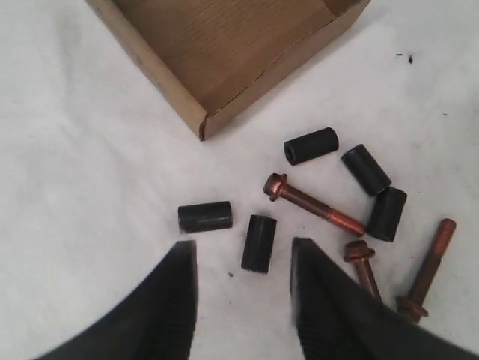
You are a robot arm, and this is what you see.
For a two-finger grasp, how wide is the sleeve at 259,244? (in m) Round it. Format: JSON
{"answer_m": 0.02}
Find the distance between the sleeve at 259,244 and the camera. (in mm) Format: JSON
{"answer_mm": 234}
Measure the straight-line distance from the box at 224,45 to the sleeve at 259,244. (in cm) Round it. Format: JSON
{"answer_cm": 14}
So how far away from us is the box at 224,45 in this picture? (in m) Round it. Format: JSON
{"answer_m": 0.26}
